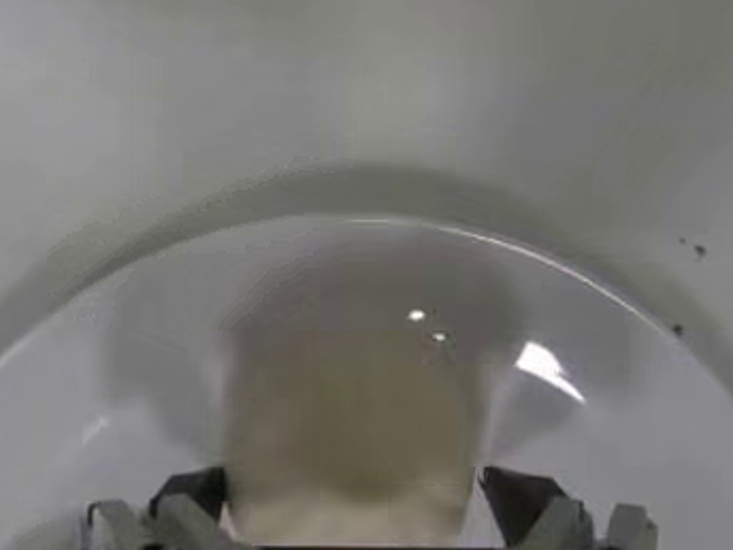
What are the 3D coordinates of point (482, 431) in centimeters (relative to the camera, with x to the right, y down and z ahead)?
(3.8, 5.2, 23.0)

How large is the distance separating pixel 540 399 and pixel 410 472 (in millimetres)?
51

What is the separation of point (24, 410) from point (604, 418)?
0.184 metres

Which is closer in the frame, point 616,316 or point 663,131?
point 616,316

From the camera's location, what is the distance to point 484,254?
8.65 inches

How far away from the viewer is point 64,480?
8.31 inches

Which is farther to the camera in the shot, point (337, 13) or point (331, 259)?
point (337, 13)

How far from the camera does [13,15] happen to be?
0.771 ft

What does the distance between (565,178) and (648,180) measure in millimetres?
31

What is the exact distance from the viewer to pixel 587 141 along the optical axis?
0.256 meters

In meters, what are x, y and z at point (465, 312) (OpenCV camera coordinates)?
(0.031, 0.012, 0.225)

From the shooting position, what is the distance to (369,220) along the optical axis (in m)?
0.215

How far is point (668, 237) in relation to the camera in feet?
0.842

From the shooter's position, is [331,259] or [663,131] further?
[663,131]

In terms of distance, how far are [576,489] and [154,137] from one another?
185 millimetres

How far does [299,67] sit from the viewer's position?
0.246 meters

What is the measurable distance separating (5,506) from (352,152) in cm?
16.1

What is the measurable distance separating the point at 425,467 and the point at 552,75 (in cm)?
14.6

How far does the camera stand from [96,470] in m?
0.214

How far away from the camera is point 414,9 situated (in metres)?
0.253

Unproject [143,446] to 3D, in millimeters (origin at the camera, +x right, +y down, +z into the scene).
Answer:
(-72, 55, 217)
